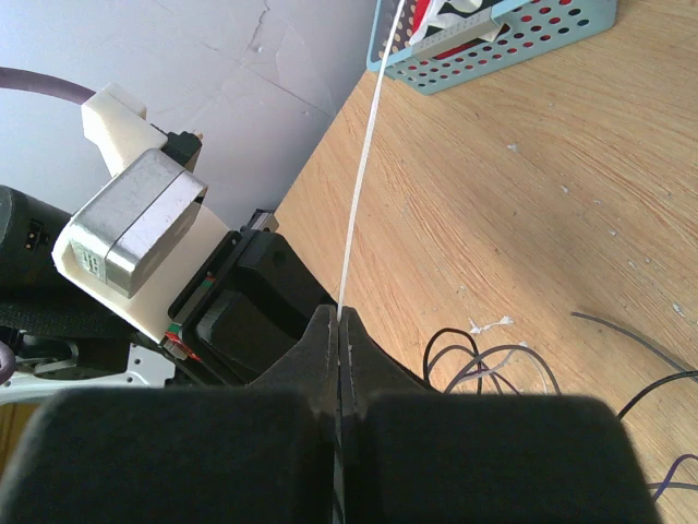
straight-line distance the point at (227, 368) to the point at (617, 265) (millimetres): 261
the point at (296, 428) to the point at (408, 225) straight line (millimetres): 422
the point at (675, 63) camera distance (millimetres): 289
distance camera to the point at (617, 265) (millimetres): 289
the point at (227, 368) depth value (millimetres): 180
